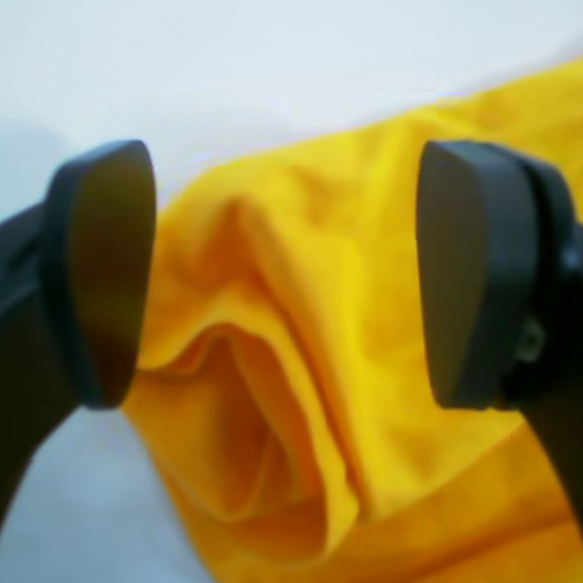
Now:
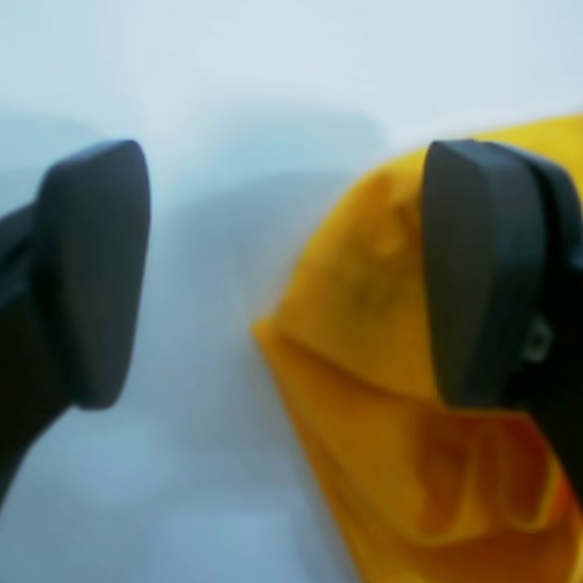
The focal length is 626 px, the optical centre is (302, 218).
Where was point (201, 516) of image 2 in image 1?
[70, 510]
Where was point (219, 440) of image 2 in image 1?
[80, 440]
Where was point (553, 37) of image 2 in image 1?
[332, 66]
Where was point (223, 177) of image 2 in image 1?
hidden
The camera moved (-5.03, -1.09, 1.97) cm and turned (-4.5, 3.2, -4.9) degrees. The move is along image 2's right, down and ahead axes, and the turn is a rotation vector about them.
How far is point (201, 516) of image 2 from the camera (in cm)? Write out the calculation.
Match in image 1: (70, 510)
Lens distortion: small
With the camera's turn undone = (70, 510) rotated by (4.5, -3.2, 4.9) degrees = (15, 436)
Disparity in x = 15 − 201 = -186 px
Pixels from centre = 15 − 302 = -287 px
Depth = (focal length × move right − pixels from centre × move ahead) ÷ disparity = (626 × (-5.03) − (-287) × 1.97) ÷ (-186) = (-3148.78 − (-565.39)) ÷ (-186) = -2583.39 ÷ (-186) = 13.9 cm
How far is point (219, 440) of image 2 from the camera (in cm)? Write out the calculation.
Match in image 1: (80, 440)
Lens distortion: small
With the camera's turn undone = (80, 440) rotated by (4.5, -3.2, 4.9) degrees = (29, 369)
Disparity in x = 29 − 219 = -190 px
Pixels from centre = 29 − 302 = -273 px
Depth = (focal length × move right − pixels from centre × move ahead) ÷ disparity = (626 × (-5.03) − (-273) × 1.97) ÷ (-190) = (-3148.78 − (-537.81)) ÷ (-190) = -2610.97 ÷ (-190) = 13.7 cm
